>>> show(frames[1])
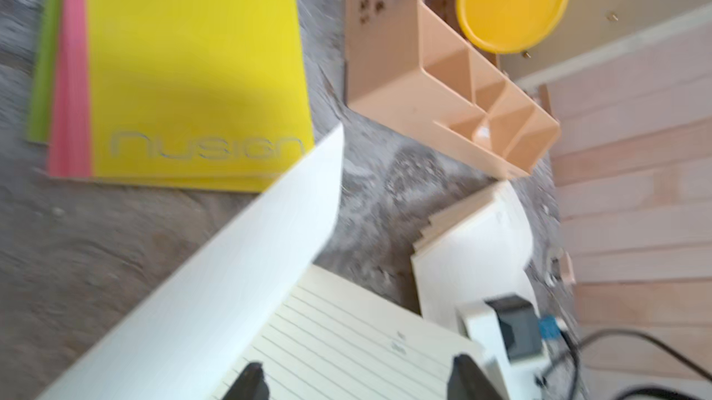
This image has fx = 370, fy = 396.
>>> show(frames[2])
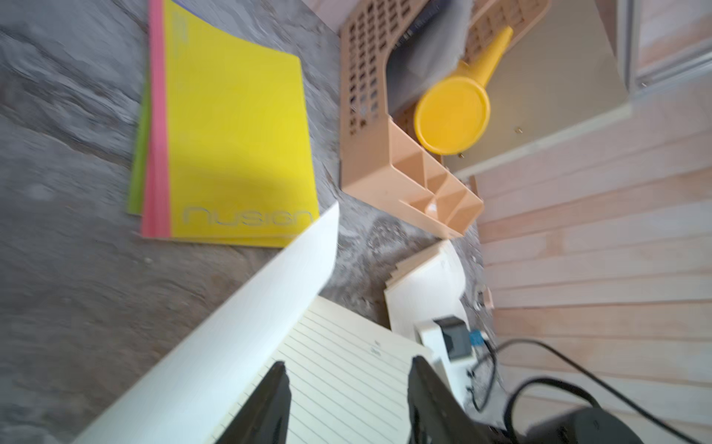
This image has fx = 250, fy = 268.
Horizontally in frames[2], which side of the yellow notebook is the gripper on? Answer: Right
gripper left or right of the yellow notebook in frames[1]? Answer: Right
